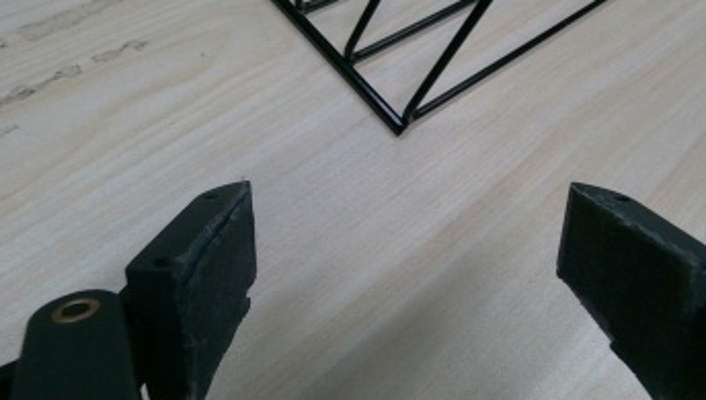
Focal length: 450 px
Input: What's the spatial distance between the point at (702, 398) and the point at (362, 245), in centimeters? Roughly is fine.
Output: about 9 centimeters
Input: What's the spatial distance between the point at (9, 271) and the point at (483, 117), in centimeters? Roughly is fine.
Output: about 16 centimeters
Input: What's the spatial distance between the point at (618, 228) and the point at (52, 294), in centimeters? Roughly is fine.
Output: about 14 centimeters
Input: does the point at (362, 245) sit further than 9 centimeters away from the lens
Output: yes
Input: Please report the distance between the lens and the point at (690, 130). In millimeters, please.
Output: about 174 millimeters
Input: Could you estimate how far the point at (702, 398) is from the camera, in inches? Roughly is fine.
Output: about 3 inches
